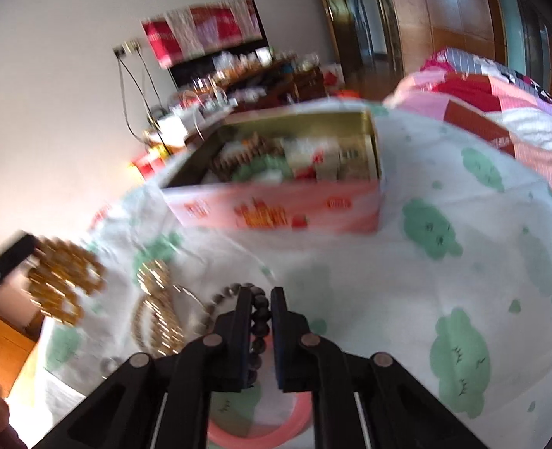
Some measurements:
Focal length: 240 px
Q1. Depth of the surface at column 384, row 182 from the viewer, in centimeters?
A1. Its depth is about 15.2 centimeters.

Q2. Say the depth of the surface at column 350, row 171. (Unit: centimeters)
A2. Somewhere near 23.0 centimeters.

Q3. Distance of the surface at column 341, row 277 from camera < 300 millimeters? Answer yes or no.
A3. Yes

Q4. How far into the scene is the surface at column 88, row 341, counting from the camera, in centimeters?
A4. 14.5 centimeters, roughly.

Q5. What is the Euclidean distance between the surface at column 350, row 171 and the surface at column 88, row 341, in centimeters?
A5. Just about 30.4 centimeters.

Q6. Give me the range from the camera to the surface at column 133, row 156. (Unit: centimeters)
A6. Roughly 126.3 centimeters.

